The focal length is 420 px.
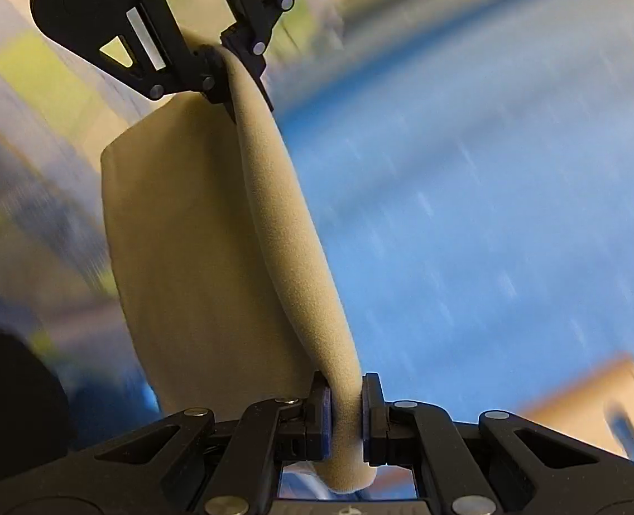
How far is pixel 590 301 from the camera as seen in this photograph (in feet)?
1.89

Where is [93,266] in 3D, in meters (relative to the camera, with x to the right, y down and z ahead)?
(-0.290, 0.006, 0.485)

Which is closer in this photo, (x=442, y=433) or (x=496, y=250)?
(x=442, y=433)

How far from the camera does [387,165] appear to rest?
762 mm

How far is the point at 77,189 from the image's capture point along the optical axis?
0.45 metres

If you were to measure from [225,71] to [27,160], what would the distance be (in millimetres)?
349

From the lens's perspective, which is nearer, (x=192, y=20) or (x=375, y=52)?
(x=192, y=20)

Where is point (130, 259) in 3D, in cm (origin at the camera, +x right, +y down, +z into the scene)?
(-10.0, 0.0, 20.9)

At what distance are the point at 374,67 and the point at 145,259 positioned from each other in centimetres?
83.1

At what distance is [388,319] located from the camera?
716mm

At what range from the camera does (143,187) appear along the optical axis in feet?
0.70

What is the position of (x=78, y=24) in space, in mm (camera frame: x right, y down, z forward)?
(-101, -99, 134)

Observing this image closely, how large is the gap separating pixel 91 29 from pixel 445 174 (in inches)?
26.53

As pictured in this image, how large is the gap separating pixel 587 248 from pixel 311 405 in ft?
2.21

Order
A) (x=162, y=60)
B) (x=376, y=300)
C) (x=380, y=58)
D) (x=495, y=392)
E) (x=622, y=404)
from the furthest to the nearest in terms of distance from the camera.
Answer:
(x=380, y=58), (x=376, y=300), (x=495, y=392), (x=622, y=404), (x=162, y=60)

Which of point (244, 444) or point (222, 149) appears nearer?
point (244, 444)

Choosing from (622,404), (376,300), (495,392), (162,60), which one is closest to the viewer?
(162,60)

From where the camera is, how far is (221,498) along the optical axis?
5.7 cm

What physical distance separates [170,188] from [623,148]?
2.474 ft

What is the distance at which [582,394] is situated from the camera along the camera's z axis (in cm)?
51.5

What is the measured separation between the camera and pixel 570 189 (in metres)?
0.62

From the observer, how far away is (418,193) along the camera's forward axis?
74.0cm

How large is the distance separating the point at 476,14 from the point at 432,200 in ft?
1.62
